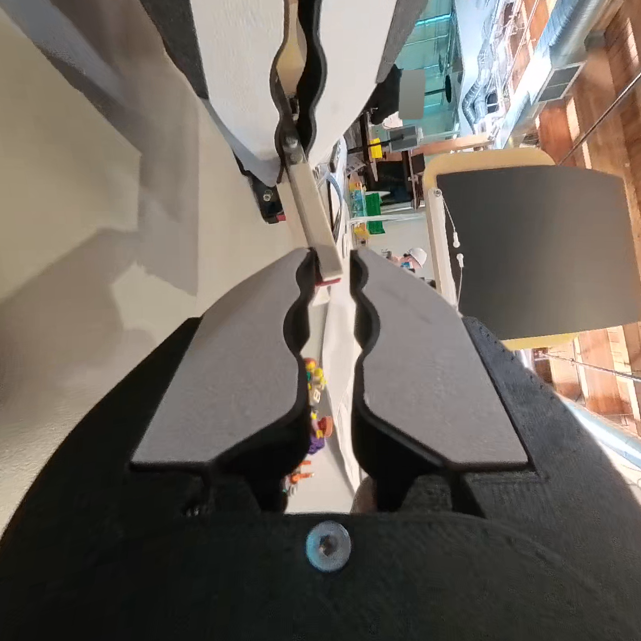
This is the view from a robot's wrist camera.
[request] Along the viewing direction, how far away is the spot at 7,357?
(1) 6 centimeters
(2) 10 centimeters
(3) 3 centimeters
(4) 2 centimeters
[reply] 2
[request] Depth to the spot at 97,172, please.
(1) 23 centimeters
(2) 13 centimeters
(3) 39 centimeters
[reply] 2
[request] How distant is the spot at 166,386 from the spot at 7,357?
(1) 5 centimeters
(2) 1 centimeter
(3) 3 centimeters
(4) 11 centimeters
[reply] 1
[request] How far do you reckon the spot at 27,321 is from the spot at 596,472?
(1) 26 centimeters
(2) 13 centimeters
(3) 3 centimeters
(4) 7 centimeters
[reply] 2
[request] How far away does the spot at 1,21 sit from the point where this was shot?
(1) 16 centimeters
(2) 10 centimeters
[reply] 2
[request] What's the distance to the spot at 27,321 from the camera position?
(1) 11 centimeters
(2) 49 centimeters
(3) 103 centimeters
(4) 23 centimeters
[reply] 1
